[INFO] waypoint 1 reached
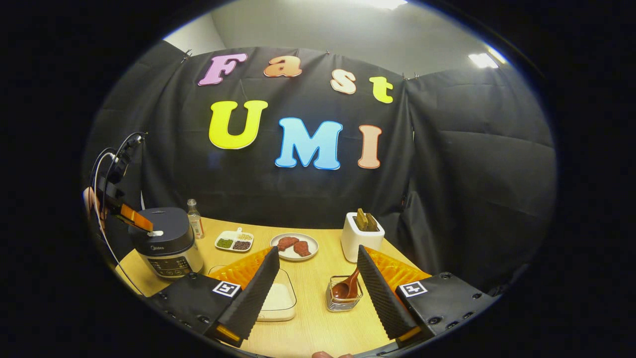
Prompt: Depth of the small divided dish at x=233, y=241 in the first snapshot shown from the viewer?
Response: Estimated at 55.3 centimetres.

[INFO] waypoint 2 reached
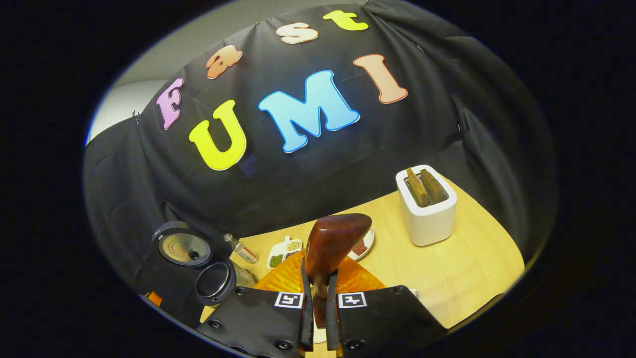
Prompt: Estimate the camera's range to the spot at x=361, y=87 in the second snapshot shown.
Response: Maybe 54.8 centimetres.

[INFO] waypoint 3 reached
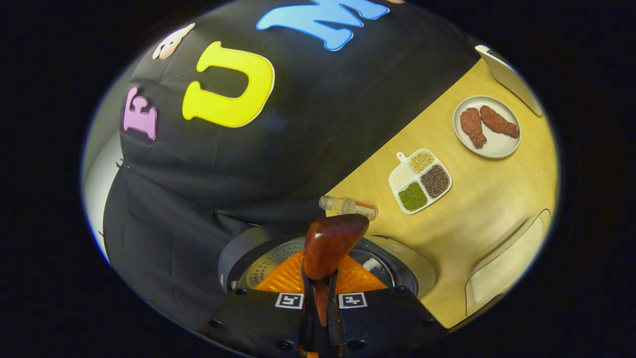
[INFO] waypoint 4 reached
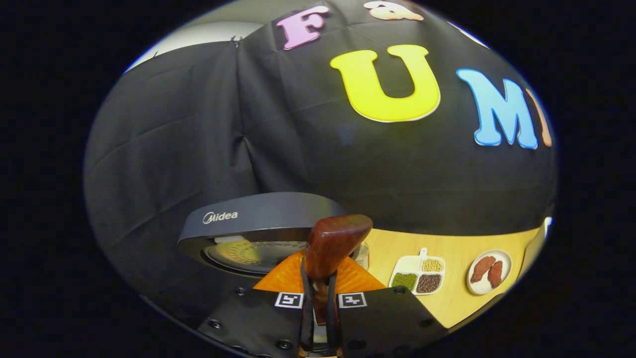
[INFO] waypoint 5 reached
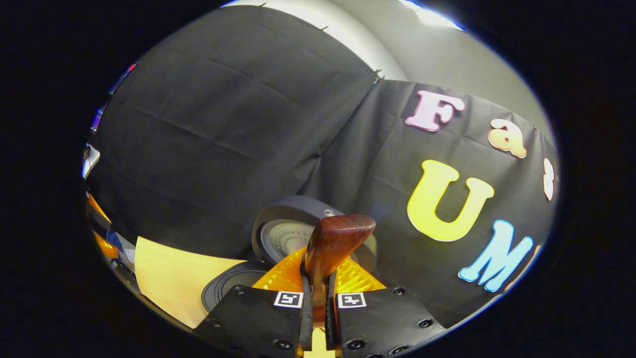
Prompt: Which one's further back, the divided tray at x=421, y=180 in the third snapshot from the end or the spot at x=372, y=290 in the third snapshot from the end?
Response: The divided tray at x=421, y=180 in the third snapshot from the end is the farther one.

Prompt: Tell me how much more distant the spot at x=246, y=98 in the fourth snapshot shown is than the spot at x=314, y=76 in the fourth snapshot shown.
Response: Just about 15.2 centimetres.

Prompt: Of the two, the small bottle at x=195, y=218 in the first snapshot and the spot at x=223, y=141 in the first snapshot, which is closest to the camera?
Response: That's the small bottle at x=195, y=218 in the first snapshot.

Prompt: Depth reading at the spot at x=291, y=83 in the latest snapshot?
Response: Somewhere near 76.8 centimetres.

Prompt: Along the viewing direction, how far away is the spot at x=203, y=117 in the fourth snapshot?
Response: Close to 66.4 centimetres.

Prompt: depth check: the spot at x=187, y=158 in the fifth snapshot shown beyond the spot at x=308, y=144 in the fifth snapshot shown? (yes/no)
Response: No

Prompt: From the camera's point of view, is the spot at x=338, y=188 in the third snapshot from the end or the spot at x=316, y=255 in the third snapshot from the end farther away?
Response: My answer is the spot at x=338, y=188 in the third snapshot from the end.

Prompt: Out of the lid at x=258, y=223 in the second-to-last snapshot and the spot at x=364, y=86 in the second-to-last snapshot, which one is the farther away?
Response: I'd go with the spot at x=364, y=86 in the second-to-last snapshot.

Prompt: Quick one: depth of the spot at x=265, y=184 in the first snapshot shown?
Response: Close to 80.6 centimetres.

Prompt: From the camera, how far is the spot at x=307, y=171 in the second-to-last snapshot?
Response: That's 65.3 centimetres.

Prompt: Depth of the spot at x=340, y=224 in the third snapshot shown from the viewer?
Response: Maybe 7.8 centimetres.

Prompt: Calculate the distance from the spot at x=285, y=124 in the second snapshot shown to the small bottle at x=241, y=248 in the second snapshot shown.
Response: Just about 61.1 centimetres.

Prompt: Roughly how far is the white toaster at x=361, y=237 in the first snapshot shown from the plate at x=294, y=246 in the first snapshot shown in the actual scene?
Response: Just about 27.8 centimetres.

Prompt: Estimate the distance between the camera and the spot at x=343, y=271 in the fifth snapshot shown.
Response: 9.8 centimetres.

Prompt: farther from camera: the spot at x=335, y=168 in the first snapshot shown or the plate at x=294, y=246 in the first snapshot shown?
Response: the spot at x=335, y=168 in the first snapshot shown

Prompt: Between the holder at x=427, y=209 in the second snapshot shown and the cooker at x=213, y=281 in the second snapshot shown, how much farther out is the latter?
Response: 4.5 centimetres behind.

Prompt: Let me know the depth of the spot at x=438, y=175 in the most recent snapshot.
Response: Looks like 50.0 centimetres.

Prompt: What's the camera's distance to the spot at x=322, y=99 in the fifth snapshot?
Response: Somewhere near 93.6 centimetres.

